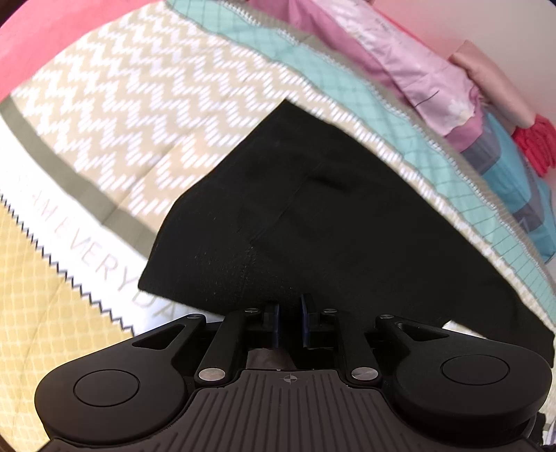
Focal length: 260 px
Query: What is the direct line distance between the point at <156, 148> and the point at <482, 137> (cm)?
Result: Approximately 96.7cm.
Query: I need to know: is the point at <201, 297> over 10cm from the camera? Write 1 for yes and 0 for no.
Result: 1
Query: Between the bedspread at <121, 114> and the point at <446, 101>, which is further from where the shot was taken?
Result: The point at <446, 101>.
